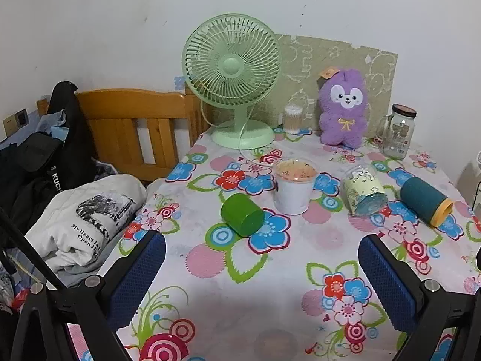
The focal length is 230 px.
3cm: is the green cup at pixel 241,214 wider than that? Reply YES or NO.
YES
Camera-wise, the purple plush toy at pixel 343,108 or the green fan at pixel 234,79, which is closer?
That would be the green fan.
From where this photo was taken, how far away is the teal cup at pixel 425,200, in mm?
Approximately 347mm.
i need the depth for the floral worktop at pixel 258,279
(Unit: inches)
About 10.8in from the camera.
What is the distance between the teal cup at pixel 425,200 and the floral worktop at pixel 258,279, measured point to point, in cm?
Best guess: 32.7cm.
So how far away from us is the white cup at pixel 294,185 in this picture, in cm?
It's about 34.9cm away.
